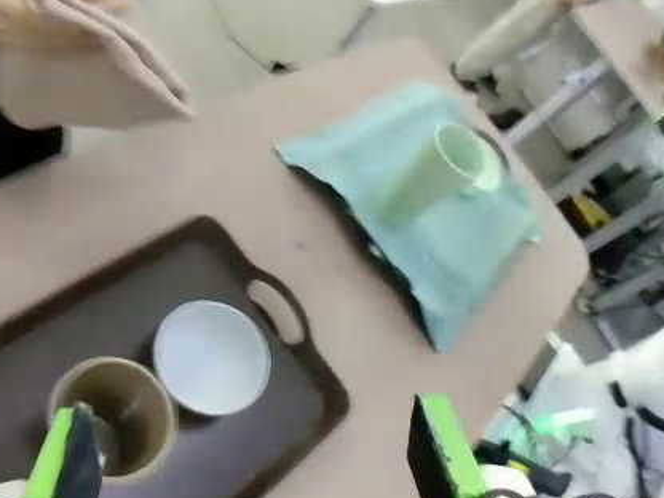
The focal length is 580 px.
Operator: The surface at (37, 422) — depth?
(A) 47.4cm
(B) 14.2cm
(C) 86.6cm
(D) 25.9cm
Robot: (A)
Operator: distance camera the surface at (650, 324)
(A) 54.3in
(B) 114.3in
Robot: (B)
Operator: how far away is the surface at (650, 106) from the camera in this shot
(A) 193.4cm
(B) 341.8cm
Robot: (A)
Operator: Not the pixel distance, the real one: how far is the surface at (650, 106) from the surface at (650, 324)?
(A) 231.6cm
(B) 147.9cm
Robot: (B)
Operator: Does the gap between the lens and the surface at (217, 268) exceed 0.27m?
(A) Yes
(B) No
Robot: (A)
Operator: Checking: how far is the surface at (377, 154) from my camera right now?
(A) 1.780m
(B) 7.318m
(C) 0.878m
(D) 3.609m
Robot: (C)
